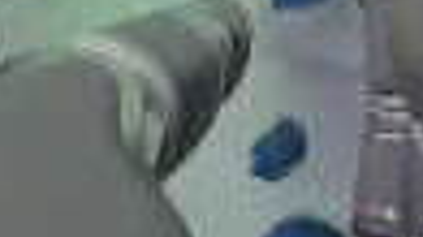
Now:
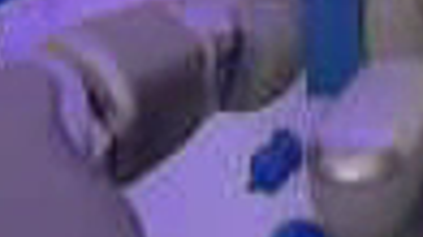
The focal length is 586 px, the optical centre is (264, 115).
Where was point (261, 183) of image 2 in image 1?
[263, 172]
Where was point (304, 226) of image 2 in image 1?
[303, 223]
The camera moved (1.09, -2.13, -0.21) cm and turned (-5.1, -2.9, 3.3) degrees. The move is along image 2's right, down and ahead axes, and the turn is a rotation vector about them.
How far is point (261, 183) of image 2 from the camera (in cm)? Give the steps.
Match in image 1: (263, 172)
Lens distortion: too large to triangulate
Depth ≈ 19.6 cm
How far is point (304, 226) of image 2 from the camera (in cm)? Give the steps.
Match in image 1: (303, 223)
Lens distortion: too large to triangulate
Depth ≈ 21.1 cm
